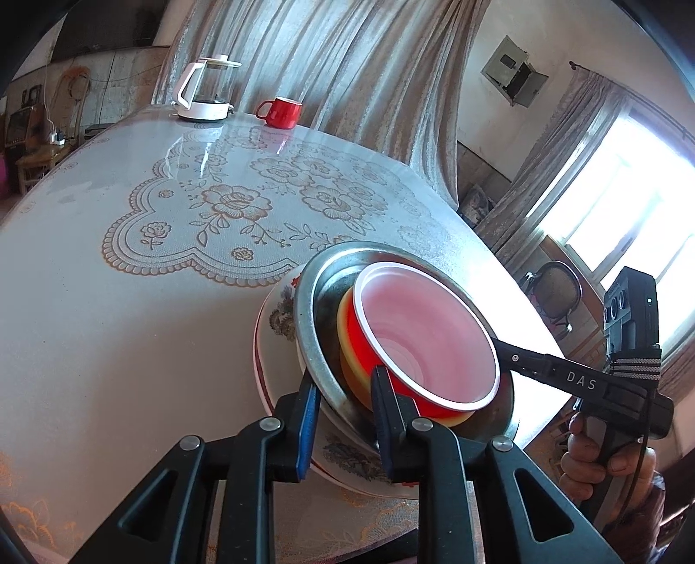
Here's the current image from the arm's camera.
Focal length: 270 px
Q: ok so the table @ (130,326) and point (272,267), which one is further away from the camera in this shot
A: Point (272,267), I'd say.
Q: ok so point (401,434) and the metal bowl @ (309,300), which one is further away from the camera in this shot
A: The metal bowl @ (309,300), I'd say.
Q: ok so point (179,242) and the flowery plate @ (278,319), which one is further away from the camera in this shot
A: Point (179,242), I'd say.
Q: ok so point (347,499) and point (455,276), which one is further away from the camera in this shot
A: Point (455,276), I'd say.
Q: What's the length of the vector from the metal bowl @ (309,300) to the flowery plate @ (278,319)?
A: I'd say 2.8 cm.
